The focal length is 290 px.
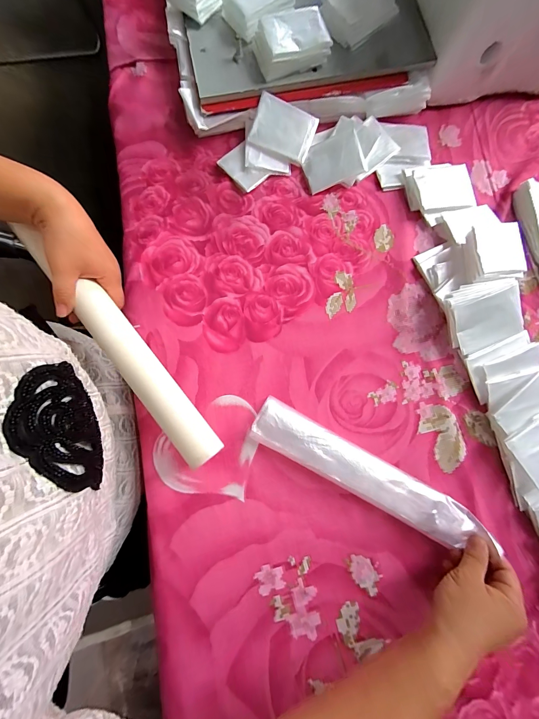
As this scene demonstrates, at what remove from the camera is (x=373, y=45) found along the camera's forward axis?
0.412 meters

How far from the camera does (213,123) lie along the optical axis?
414 mm

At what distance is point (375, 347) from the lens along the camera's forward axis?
379mm

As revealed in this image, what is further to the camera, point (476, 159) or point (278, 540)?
point (476, 159)

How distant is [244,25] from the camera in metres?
0.403

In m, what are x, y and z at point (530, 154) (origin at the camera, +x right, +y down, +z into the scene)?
(0.401, -0.314, 0.445)

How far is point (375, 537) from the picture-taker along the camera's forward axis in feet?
1.098

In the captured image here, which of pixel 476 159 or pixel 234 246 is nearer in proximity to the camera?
pixel 234 246

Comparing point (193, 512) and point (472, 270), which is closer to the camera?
point (193, 512)

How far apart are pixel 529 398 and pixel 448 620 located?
0.256 m

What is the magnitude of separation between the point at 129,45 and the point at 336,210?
1.465ft

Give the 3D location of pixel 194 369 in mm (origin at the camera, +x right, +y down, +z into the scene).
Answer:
(-95, 13, 365)

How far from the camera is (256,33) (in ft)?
1.320

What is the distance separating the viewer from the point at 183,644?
0.308 m

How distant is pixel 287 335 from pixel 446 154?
383 millimetres

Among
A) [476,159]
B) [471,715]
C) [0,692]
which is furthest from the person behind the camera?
[476,159]

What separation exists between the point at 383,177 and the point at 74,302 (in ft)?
1.457

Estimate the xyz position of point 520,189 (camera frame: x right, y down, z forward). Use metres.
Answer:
(0.360, -0.244, 0.416)

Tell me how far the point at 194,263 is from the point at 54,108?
158.1cm

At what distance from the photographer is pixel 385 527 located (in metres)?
0.336

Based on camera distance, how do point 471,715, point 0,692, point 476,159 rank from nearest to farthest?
1. point 0,692
2. point 471,715
3. point 476,159

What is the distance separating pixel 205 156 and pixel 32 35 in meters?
1.733

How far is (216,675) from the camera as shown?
0.988 ft
